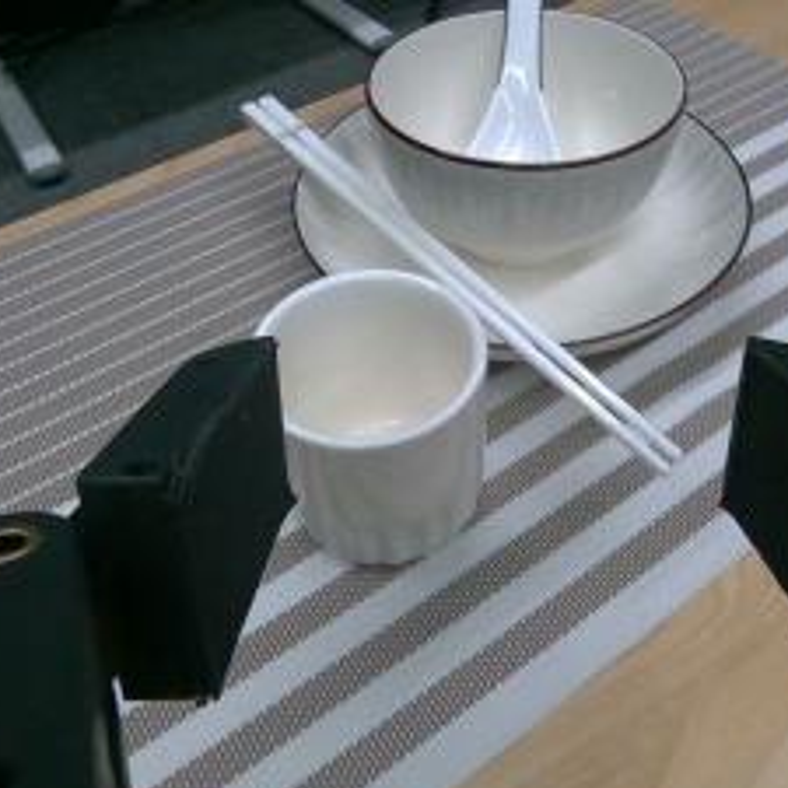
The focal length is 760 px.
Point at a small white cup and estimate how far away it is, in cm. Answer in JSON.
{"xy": [376, 411], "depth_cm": 26.3}
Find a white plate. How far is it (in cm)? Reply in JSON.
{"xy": [667, 225], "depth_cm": 31.9}
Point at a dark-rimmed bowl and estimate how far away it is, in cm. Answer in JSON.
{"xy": [520, 204], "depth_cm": 25.1}
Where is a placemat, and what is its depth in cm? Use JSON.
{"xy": [36, 299], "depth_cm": 31.7}
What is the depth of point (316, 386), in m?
0.244
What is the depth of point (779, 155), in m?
0.367
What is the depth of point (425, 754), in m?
0.206
